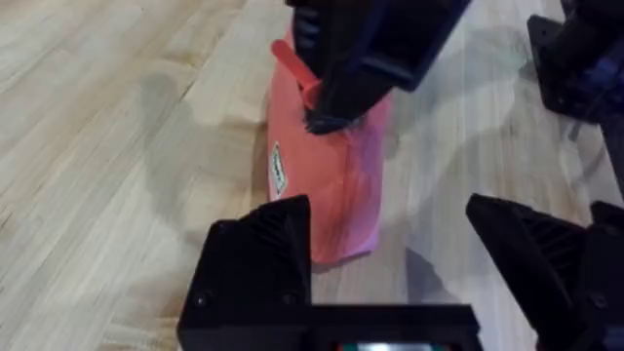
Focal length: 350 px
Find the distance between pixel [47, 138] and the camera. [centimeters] 29.0 centimeters
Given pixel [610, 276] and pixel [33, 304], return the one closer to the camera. pixel [610, 276]
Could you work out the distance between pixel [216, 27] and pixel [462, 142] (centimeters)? 29.8 centimeters
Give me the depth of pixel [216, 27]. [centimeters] 40.4 centimeters
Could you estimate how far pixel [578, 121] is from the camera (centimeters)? 42.1 centimeters
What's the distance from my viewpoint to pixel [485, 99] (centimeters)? 41.4 centimeters
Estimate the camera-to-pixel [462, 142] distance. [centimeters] 36.8 centimeters
